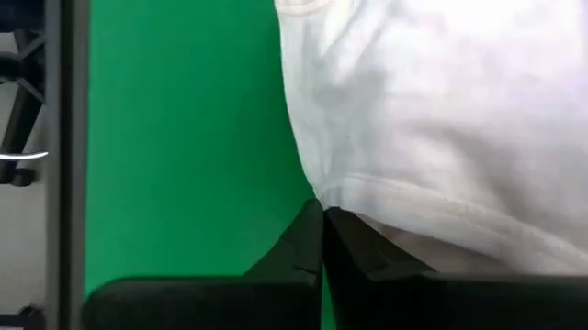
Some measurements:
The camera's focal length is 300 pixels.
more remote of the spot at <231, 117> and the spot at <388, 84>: the spot at <231, 117>
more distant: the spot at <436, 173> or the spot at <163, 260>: the spot at <163, 260>
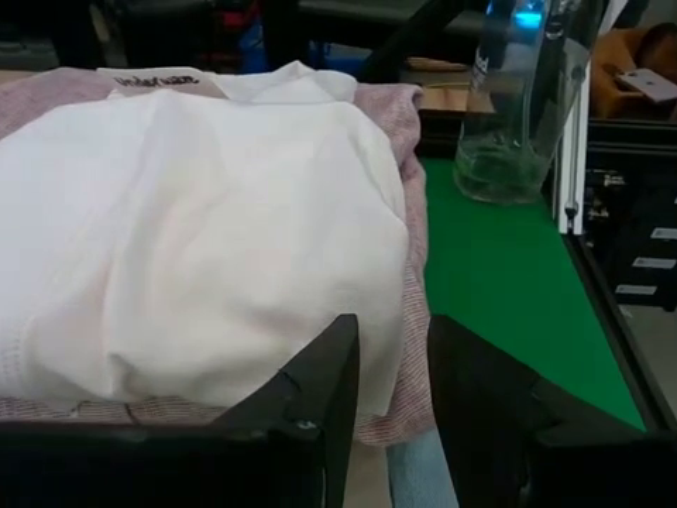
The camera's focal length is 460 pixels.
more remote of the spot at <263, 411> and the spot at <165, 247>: the spot at <165, 247>
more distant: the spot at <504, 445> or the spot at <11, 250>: the spot at <11, 250>
